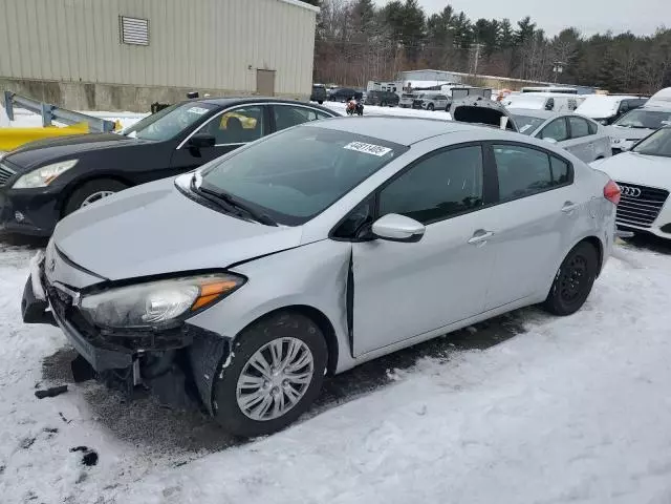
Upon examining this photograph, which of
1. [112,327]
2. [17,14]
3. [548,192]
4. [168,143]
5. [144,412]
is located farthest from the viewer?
[17,14]

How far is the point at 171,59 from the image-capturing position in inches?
926

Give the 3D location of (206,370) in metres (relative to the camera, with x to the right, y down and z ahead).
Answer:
(-0.62, 0.56, 2.67)

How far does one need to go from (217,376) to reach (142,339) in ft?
1.28

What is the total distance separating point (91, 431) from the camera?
2816mm

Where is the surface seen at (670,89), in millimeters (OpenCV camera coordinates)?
(11783, -5698, 19672)

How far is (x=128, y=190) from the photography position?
3832 millimetres

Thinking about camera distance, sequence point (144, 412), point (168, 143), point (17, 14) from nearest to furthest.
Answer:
point (144, 412) < point (168, 143) < point (17, 14)

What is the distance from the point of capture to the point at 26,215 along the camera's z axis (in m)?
5.05

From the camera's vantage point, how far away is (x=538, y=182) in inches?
165

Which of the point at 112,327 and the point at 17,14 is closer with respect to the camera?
the point at 112,327

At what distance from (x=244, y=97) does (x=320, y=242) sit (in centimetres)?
411

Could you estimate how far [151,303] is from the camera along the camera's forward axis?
2.54 meters

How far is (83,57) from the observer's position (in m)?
21.7

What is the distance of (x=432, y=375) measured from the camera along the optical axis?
11.9 ft

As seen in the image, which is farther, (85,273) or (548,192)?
(548,192)

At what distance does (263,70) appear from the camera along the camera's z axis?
25984mm

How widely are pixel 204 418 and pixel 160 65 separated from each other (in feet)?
75.8

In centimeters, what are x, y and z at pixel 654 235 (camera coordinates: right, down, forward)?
(398, -20, 697)

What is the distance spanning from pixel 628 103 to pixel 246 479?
79.4 ft

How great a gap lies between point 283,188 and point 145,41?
22310mm

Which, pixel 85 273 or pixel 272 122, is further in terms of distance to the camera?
pixel 272 122

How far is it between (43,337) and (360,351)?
83.1 inches
